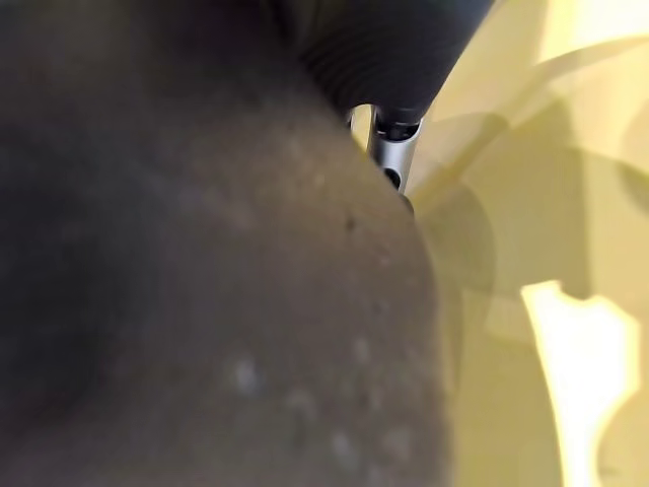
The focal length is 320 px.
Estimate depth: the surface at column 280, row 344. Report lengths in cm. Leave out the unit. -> 5.1
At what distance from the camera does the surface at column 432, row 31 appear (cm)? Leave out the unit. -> 6.5
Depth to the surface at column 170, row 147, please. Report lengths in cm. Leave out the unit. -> 5.1
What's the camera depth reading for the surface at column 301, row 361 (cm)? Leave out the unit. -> 5.2
